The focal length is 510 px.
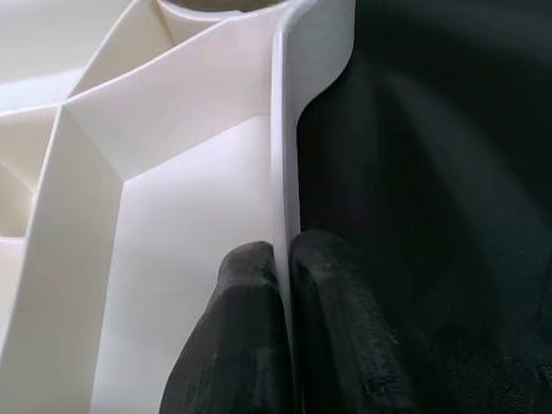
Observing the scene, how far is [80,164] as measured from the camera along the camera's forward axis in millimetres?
157

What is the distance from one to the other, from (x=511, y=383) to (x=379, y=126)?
8.6cm

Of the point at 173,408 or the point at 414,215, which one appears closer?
the point at 173,408

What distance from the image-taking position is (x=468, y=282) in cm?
13.5

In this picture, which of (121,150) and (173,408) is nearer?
(173,408)

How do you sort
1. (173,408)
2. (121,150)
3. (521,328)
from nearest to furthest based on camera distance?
(173,408), (521,328), (121,150)

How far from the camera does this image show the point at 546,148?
15.3 centimetres

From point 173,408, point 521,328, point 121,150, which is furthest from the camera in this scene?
point 121,150

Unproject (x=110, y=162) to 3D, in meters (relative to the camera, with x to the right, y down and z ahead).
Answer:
(-0.057, -0.015, 0.170)

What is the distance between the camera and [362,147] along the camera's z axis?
0.539 feet

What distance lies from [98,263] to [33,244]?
0.026m

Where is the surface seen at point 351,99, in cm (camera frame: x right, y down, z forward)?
(2.6, -3.7, 17.6)

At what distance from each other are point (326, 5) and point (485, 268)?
0.084 metres

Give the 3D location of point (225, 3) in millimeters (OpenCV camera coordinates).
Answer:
(-15, -60, 149)

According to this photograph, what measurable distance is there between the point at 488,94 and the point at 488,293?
0.070 m

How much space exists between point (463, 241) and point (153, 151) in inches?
4.04

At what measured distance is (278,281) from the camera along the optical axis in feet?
0.261

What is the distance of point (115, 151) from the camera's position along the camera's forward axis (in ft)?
0.551

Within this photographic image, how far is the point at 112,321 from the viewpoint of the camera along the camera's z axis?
0.144 meters

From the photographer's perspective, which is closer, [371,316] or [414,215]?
[371,316]

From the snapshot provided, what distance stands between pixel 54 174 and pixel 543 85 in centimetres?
15.4

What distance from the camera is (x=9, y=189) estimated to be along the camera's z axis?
0.168 metres

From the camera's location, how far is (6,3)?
19.6cm
